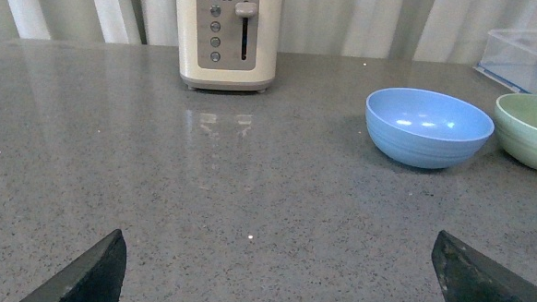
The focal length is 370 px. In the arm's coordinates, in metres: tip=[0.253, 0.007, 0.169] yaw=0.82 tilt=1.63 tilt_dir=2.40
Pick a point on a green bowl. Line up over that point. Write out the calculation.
Green bowl: pixel (519, 129)
Where the gripper would land: below the image
Offset right in the image ≈ 0.300 m
Offset up in the image ≈ 0.296 m
Image right, in the arm's axes = (cos(yaw), sin(yaw)) = (cos(0.82), sin(0.82)) = (0.682, 0.731)
Image up, in the arm's axes = (-sin(yaw), cos(yaw)) = (-0.731, 0.682)
Move = offset right * image right + offset up * image up = 0.300 * (0.682, 0.731) + 0.296 * (-0.731, 0.682) = (-0.012, 0.421) m
Target = tip + move = (0.253, 0.007) + (-0.012, 0.421) = (0.241, 0.428) m
Length of the move = sqrt((-0.012)^2 + 0.421^2) = 0.421 m
Lined up before moving (within 0.02 m)? 0.421 >= 0.02, so no
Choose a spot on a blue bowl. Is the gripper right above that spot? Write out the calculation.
Blue bowl: pixel (428, 126)
Where the gripper would land: below the image
Offset right in the image ≈ 0.230 m
Offset up in the image ≈ 0.356 m
Image right, in the arm's axes = (cos(yaw), sin(yaw)) = (cos(0.82), sin(0.82)) = (0.682, 0.731)
Image up, in the arm's axes = (-sin(yaw), cos(yaw)) = (-0.731, 0.682)
Move = offset right * image right + offset up * image up = 0.230 * (0.682, 0.731) + 0.356 * (-0.731, 0.682) = (-0.103, 0.411) m
Target = tip + move = (0.253, 0.007) + (-0.103, 0.411) = (0.150, 0.418) m
Length of the move = sqrt((-0.103)^2 + 0.411^2) = 0.424 m
Lined up (within 0.02 m)? 0.424 >= 0.02, so no
